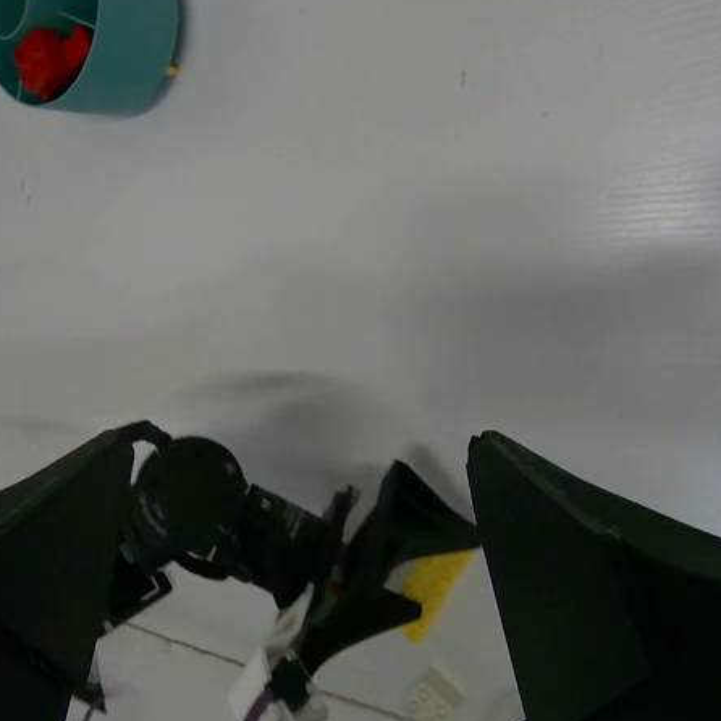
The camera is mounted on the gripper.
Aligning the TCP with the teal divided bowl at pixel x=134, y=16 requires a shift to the left.
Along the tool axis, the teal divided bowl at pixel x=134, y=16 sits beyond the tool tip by 395 millimeters.
